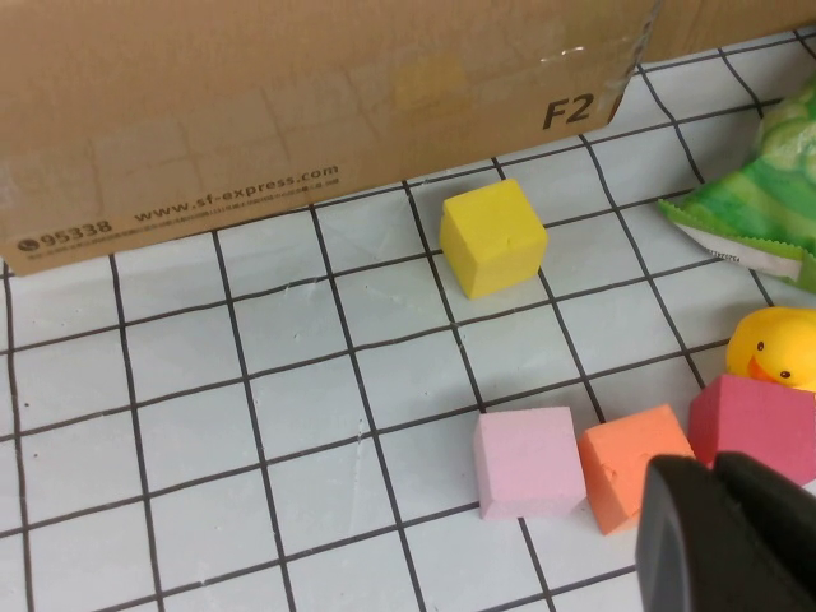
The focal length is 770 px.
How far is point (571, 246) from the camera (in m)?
0.390
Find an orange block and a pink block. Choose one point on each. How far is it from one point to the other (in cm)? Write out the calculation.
Orange block: pixel (616, 449), depth ≈ 30.4 cm
Pink block: pixel (528, 464), depth ≈ 29.9 cm
Offset across the image ≈ 3.6 cm
Depth offset = 30.4 - 29.9 = 0.5 cm
Straight-line distance = √(offset across the image² + depth offset²) = √(3.6² + 0.5²) = 3.6 cm
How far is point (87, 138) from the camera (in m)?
0.299
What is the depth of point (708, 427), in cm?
32.3
